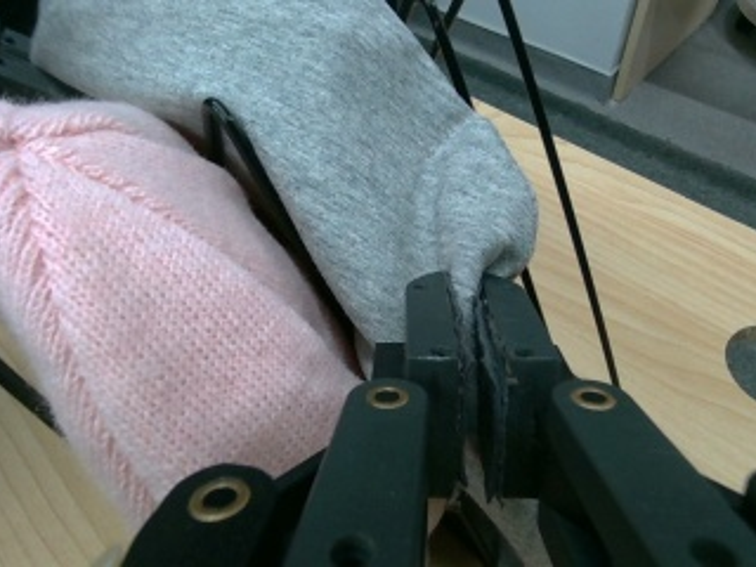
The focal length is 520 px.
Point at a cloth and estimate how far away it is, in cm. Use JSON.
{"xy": [405, 192], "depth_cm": 12.1}
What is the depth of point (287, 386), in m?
0.092
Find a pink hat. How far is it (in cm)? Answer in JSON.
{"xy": [95, 230], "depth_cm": 8.2}
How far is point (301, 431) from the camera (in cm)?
7.9
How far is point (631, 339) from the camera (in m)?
0.271
